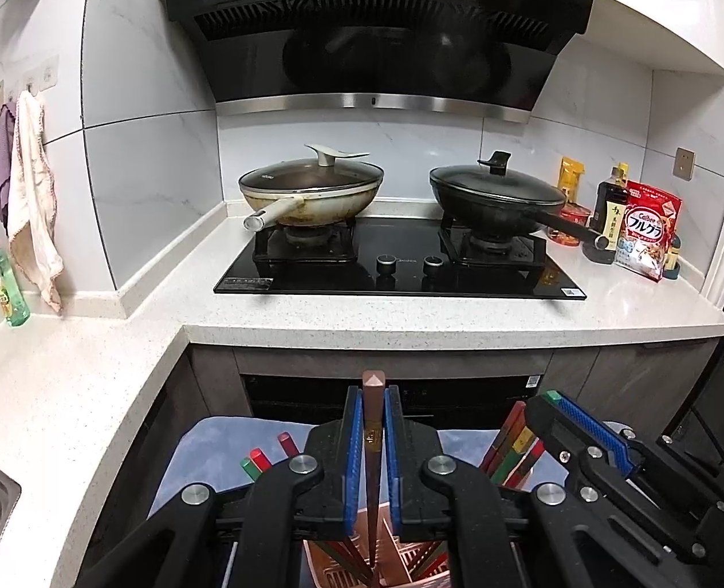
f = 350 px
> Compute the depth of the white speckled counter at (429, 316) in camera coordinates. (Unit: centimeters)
Approximately 58.1 centimeters.
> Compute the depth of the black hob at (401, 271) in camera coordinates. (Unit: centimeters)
Approximately 71.8 centimeters.
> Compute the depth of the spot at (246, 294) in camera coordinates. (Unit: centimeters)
Approximately 63.6 centimeters.
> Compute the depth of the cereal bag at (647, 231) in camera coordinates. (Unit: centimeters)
Approximately 72.2 centimeters.
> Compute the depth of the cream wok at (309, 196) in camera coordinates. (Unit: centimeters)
Approximately 63.0 centimeters.
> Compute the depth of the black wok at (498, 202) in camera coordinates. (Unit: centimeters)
Approximately 62.7 centimeters.
